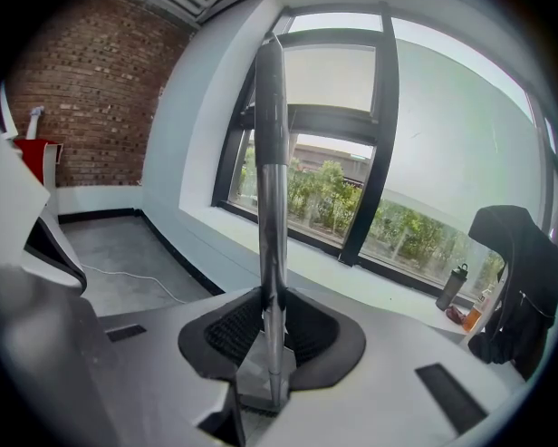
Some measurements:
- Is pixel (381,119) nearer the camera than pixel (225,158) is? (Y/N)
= Y
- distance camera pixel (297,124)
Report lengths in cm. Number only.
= 65.4
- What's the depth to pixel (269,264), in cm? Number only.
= 10.0
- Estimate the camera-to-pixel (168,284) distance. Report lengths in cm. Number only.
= 59.4
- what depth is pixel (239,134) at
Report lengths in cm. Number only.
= 85.7
